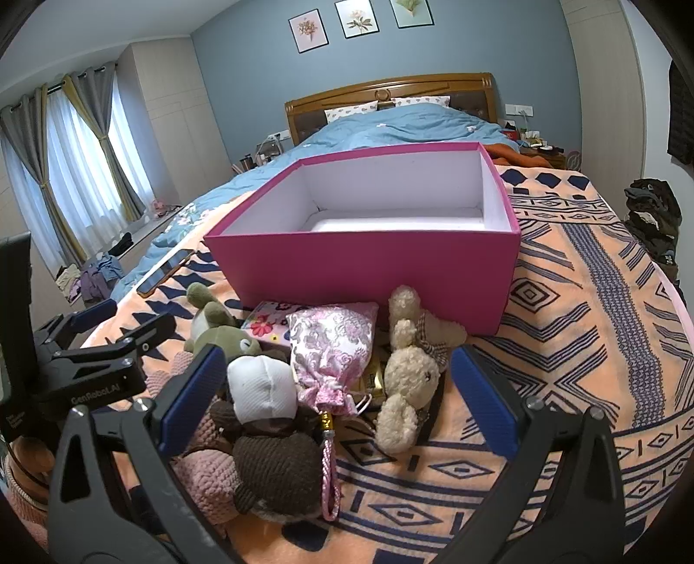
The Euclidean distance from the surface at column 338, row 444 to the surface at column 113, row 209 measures 110.6 inches.
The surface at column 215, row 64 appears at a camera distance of 79.0 inches.
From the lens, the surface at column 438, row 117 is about 56.5 inches away.
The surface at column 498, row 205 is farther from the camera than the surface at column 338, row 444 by 1.6 inches.
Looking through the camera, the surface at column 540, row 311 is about 7.9 inches away.
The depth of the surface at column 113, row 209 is 72.5 inches.
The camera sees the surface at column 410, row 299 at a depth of 7.0 inches.
